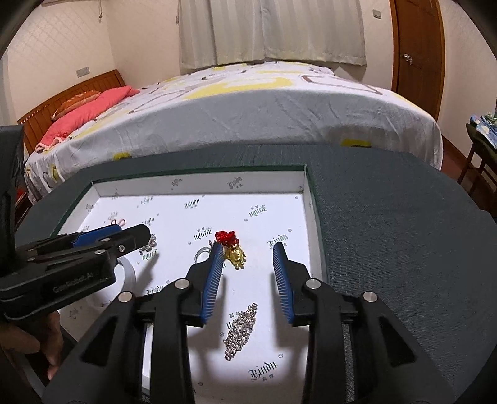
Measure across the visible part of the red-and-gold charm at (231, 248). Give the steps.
Physical size ≈ 3.6 cm
Edge pixels: (222, 230), (242, 268)
Apparent size = √((242 - 222)² + (268 - 230)²) = 43 px
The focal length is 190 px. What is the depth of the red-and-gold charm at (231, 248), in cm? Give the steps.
Distance from the camera = focal length × physical size / apparent size = 190 × 3.6 / 43 = 15.9 cm
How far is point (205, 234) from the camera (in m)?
0.181
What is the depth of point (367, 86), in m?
0.432
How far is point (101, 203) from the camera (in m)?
0.245
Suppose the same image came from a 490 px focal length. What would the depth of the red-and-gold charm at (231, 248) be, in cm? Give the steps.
Distance from the camera = focal length × physical size / apparent size = 490 × 3.6 / 43 = 41.0 cm
